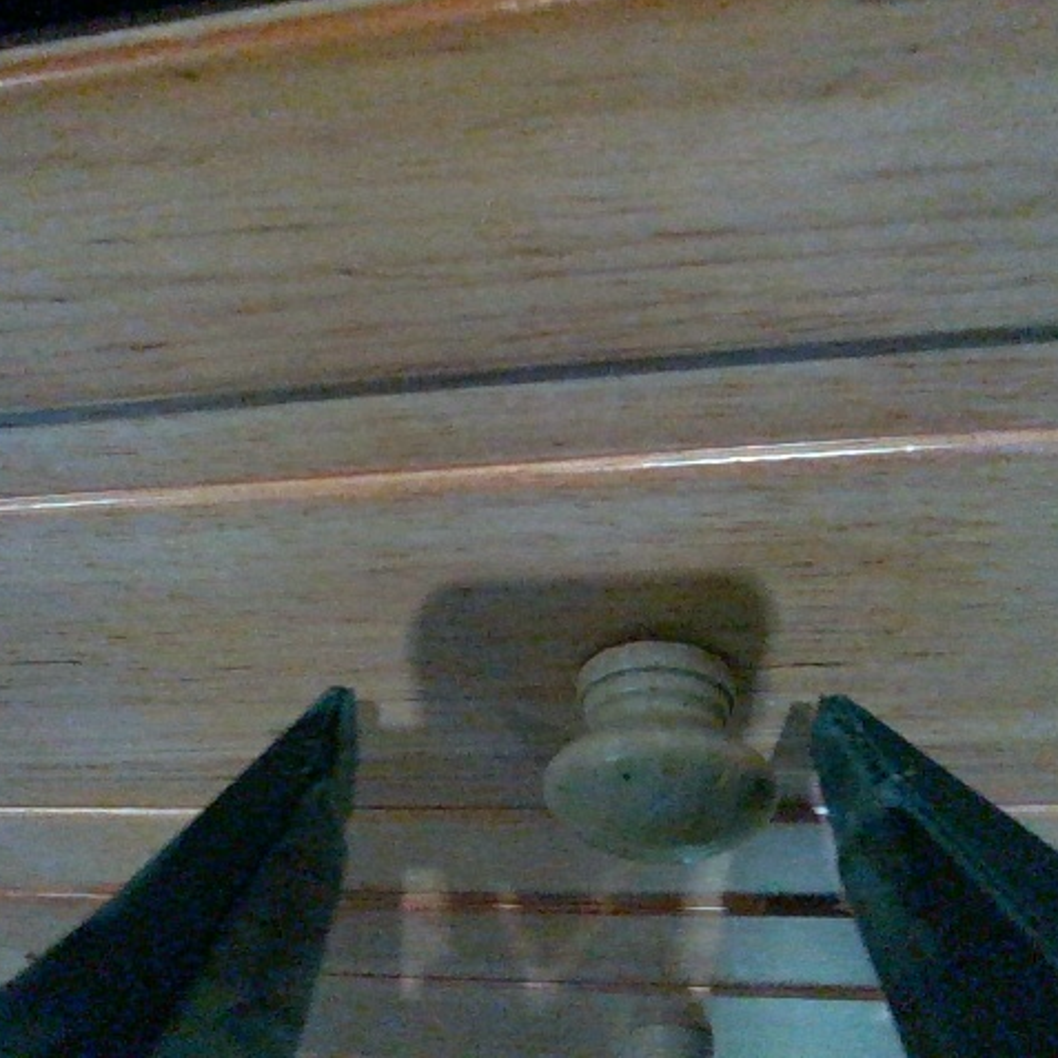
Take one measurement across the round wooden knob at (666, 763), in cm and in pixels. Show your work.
Actual span ≈ 2.4 cm
Edges: (638, 858), (702, 646)
Span in the image = √((702 - 638)² + (858 - 646)²) = 221 px
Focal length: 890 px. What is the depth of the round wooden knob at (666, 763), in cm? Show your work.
Depth = focal length × actual span / span in the image = 890 × 2.4 / 221 = 9.7 cm
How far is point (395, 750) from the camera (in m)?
0.120
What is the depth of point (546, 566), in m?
0.093
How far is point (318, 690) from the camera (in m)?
0.112
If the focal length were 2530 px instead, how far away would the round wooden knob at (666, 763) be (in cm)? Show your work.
Depth = focal length × actual span / span in the image = 2530 × 2.4 / 221 = 27.5 cm
